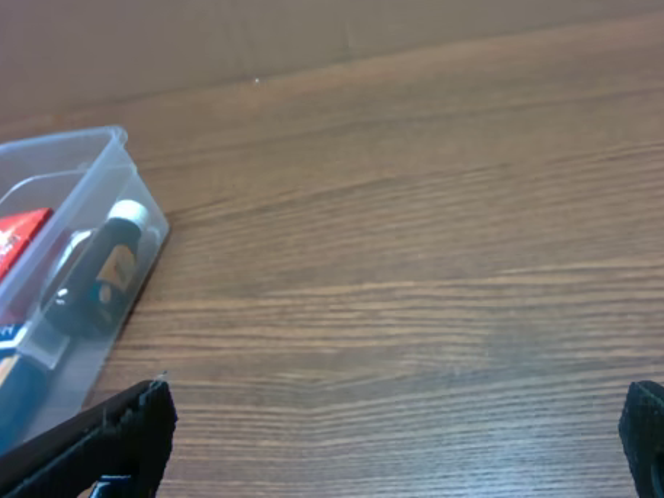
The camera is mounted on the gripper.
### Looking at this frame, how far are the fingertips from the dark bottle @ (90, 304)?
12.7 in.

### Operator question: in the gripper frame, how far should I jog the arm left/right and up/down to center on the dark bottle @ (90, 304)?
Left by 8.5 in, down by 4.5 in.

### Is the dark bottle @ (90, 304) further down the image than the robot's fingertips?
No.

